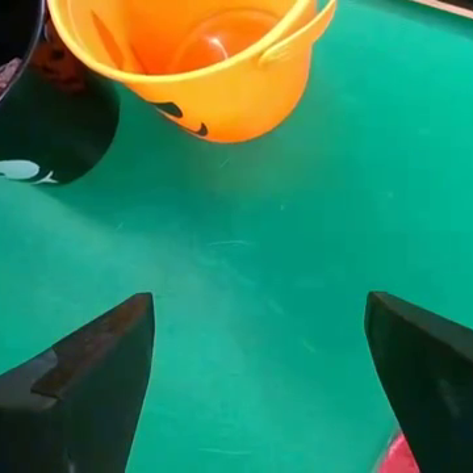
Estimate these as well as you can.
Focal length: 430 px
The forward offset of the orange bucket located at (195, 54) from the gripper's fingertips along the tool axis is 9.8 in.
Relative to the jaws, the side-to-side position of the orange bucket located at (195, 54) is 1.4 in to the left.
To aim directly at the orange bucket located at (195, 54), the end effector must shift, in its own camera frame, up.
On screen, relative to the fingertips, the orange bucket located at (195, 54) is higher.
